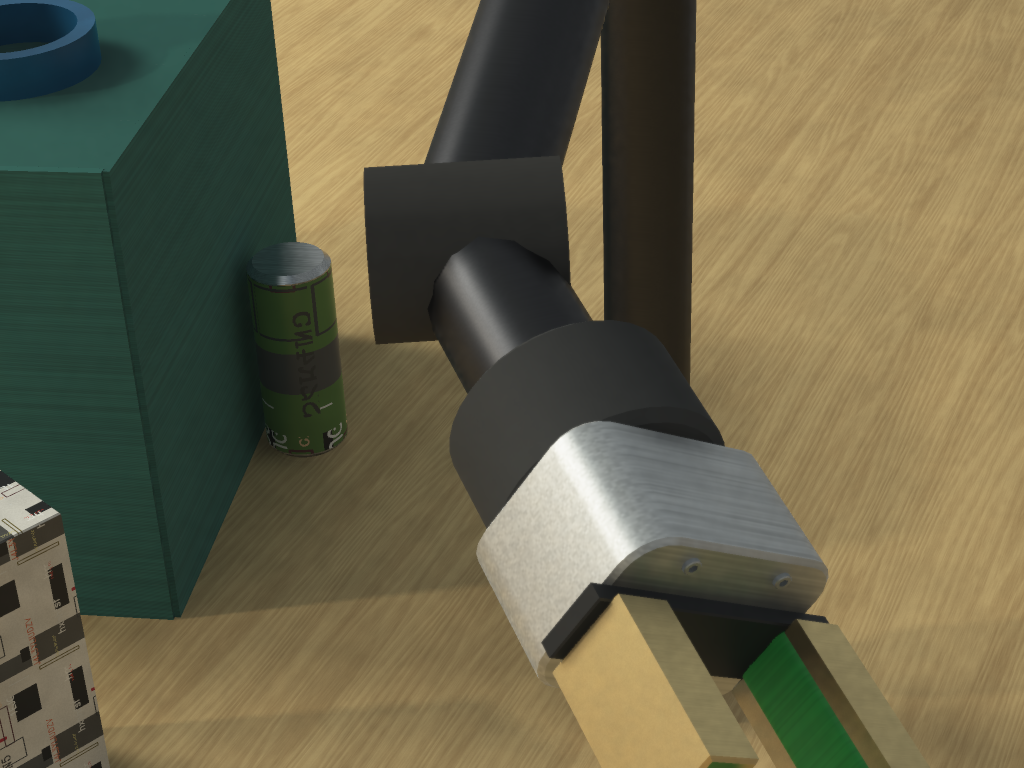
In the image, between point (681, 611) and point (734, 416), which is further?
point (734, 416)

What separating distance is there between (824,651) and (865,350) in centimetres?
88.6

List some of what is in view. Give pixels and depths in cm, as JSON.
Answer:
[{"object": "can", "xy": [297, 348], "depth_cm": 125.3}]

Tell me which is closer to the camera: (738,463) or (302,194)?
(738,463)

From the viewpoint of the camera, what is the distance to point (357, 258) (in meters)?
1.533

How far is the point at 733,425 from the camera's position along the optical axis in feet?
4.305

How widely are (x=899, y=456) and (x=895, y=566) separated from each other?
0.117m

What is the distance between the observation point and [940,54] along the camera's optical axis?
1826mm

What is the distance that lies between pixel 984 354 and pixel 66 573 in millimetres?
688

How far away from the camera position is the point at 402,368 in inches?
54.75

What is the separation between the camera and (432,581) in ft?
3.877

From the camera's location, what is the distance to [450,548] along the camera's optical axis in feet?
3.966

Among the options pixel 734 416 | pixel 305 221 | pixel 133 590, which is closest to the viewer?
pixel 133 590

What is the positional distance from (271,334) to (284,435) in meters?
0.075

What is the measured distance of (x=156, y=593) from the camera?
1.151 m

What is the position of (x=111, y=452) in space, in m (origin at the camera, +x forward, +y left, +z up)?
(1.102, 0.220, -0.038)

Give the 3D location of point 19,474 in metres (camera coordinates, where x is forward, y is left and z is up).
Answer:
(1.119, 0.275, -0.051)

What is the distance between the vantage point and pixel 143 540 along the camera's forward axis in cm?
113.2
